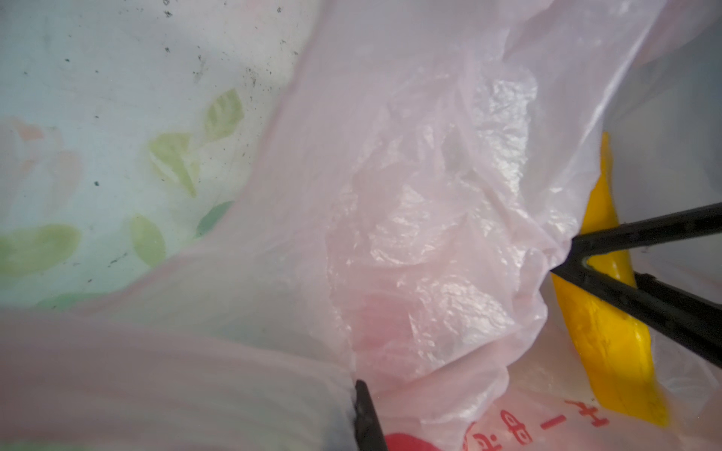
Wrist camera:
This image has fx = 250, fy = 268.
- How far away from the viewer does the yellow banana at x=609, y=332 sit? (in inches) A rough figure will do.
= 4
- camera to point x=185, y=164 longer than camera to point x=620, y=255?
= yes
- camera to point x=187, y=253 distance pls
(in inches) A rough figure will do.
= 5
- Point x=264, y=37 is how far from the camera? (in inches) A rough figure will do.
= 6
